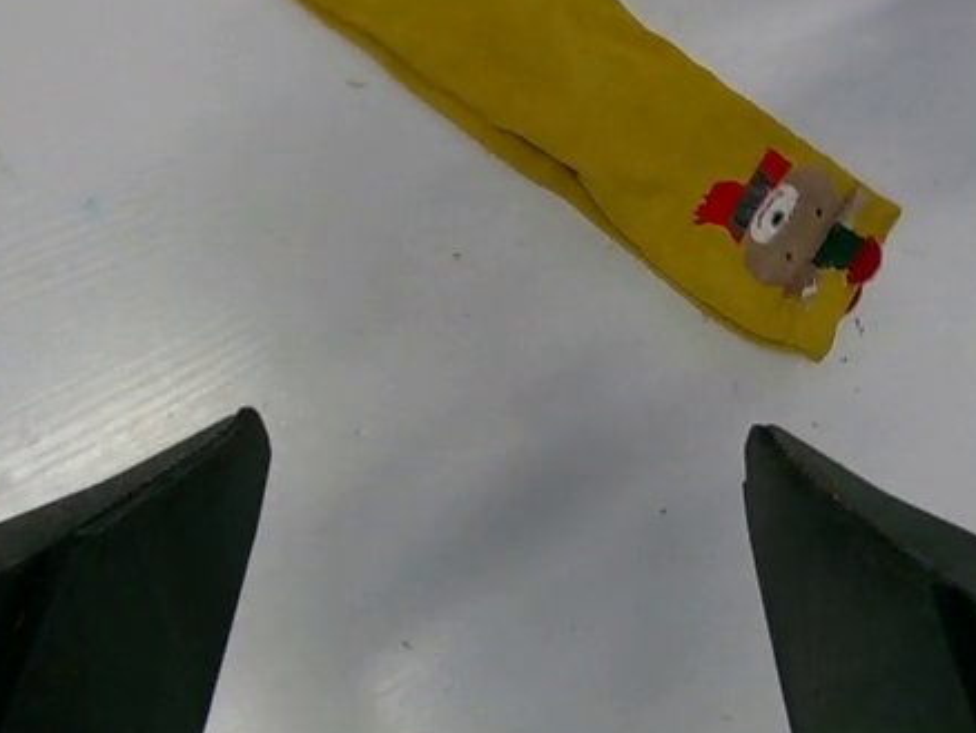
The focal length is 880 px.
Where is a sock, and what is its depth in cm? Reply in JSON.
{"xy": [564, 99], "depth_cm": 33.7}
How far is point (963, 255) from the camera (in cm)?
38.7
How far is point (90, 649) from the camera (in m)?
0.092
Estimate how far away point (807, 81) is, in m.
0.379
